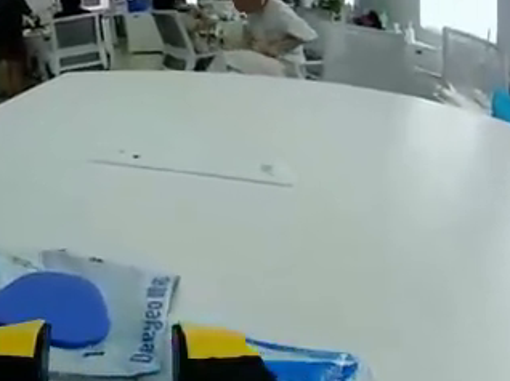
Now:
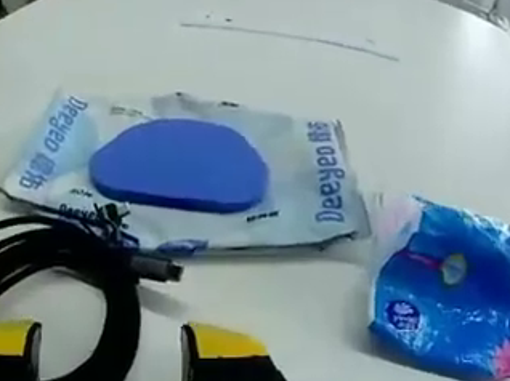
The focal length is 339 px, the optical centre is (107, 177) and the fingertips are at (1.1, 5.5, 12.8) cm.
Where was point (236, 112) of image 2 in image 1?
[100, 267]
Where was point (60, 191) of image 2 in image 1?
out of view
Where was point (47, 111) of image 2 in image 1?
out of view
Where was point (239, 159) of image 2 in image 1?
[91, 308]
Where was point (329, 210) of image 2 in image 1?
[143, 353]
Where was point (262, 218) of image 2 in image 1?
[93, 355]
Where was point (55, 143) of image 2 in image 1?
out of view
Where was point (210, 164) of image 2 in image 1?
[69, 311]
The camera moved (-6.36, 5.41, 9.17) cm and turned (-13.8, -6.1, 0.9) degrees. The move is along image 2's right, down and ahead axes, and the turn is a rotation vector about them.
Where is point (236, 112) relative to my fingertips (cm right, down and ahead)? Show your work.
Same point in image 1: (100, 267)
Lens distortion: too large to triangulate
Depth by eye ≈ 22.4 cm
Right of the camera ≈ 9.1 cm
Down from the camera ≈ -4.6 cm
From the fingertips = (right, down, depth) - fingertips = (9.1, -4.6, 22.4) - (1.1, 5.5, 12.8) = (8.0, -10.1, 9.6) cm
If I closed now, would that point be between the fingertips? no
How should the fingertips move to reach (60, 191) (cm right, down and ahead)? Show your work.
Same point in image 1: out of view, so can't triangulate
Depth by eye ≈ 20.6 cm
Right of the camera = (x - centre x) × depth / focal length = (60 - 107) × 20.6 / 339 = -2.9 cm
Down from the camera = (y - centre y) × depth / focal length = (191 - 177) × 20.6 / 339 = 0.9 cm
From the fingertips = (right, down, depth) - fingertips = (-2.9, 0.9, 20.6) - (1.1, 5.5, 12.8) = (-4.0, -4.6, 7.8) cm
If I closed now, would that point be between the fingertips? no
